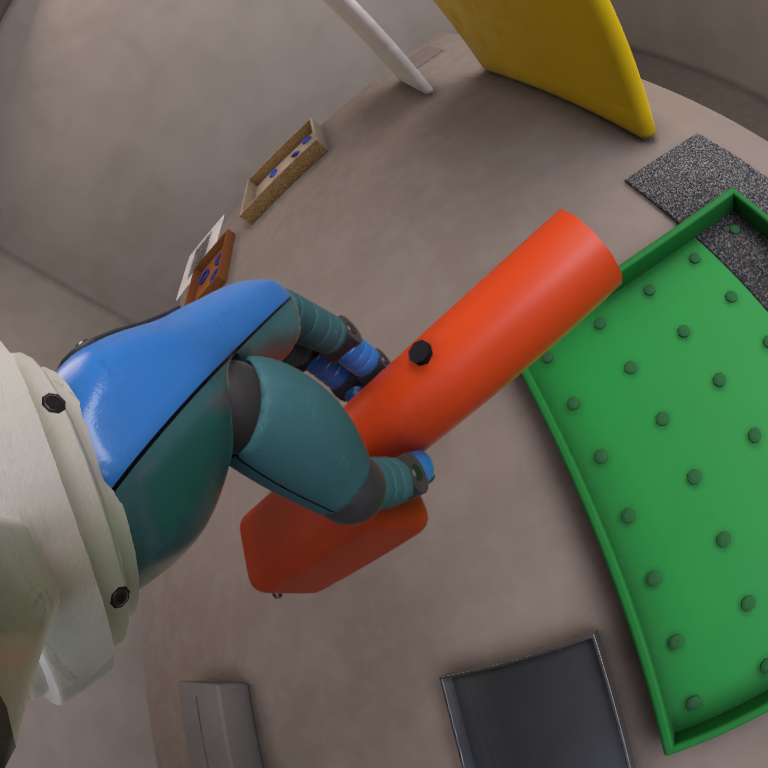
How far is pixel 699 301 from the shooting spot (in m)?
0.252

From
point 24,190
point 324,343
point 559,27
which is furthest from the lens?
point 24,190

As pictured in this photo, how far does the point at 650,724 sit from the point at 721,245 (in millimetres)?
389

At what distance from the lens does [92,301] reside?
2.452m

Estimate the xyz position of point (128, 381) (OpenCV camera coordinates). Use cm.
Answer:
(-4.3, 0.0, 5.8)

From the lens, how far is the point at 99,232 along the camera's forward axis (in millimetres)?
2071

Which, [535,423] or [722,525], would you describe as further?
[535,423]

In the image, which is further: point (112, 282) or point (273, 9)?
point (112, 282)

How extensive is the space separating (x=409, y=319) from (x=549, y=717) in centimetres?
43.2

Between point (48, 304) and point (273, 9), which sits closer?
point (273, 9)

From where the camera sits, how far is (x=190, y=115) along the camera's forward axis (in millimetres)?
1709

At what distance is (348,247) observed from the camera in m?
0.638

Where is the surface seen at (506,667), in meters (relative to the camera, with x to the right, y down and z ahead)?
(0.095, 0.220, 0.243)

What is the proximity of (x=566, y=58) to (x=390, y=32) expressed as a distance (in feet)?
6.477

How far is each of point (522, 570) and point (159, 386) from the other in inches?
11.75

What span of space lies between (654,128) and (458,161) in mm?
308

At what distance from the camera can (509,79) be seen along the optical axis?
0.565 metres

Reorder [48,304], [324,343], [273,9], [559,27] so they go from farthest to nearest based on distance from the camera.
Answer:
[48,304] → [273,9] → [559,27] → [324,343]

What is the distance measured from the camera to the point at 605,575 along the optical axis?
0.233 metres

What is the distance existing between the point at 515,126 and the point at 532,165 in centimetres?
12.1

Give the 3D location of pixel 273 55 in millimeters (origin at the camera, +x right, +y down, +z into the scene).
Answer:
(-598, -1776, 1566)

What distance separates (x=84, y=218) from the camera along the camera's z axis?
1.953m

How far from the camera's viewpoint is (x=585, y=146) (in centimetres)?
39.5
